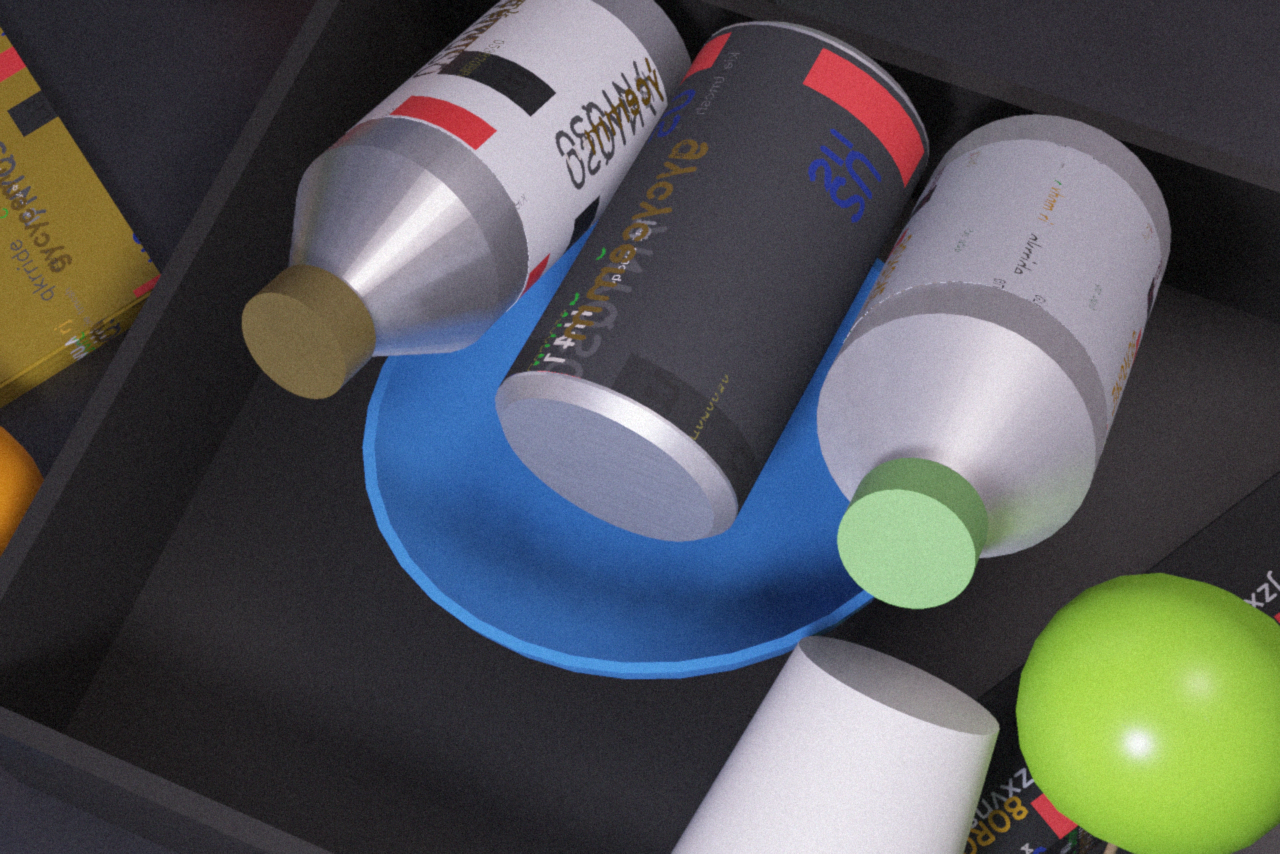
Question: The spot at x=818, y=379 or the bottle at x=991, y=354: which one is farther away from the camera?
Answer: the spot at x=818, y=379

Question: What's the distance to the can at x=714, y=281 from the camera position (centimeters)?
Answer: about 65.7 cm

Question: What's the depth of the spot at x=574, y=273 in this frame (centimeters)?
Answer: about 67.3 cm

